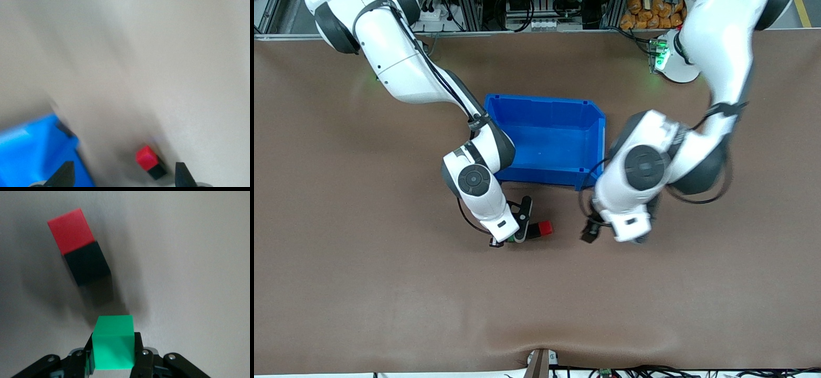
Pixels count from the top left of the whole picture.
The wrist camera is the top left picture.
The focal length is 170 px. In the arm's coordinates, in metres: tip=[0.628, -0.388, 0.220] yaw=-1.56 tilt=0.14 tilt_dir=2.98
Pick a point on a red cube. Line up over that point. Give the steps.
Red cube: pixel (146, 158)
Where the gripper would land: (133, 113)
Gap right in the picture ≈ 0.026 m
Gap up in the picture ≈ -0.085 m
Picture right, in the arm's axes = (cos(yaw), sin(yaw)) = (cos(-1.56), sin(-1.56)) = (0.011, -1.000)
Picture up, in the arm's axes = (-sin(yaw), cos(yaw)) = (1.000, 0.011)
Move = gap right * picture right + gap up * picture up = 0.026 * (0.011, -1.000) + (-0.085) * (1.000, 0.011) = (-0.085, -0.027) m
Goal = tip + move = (0.628, -0.388) + (-0.085, -0.027) = (0.543, -0.415) m
Distance to move = sqrt((-0.085)^2 + (-0.027)^2) = 0.089 m
Lined up already (within 0.02 m)? 0.089 >= 0.02, so no
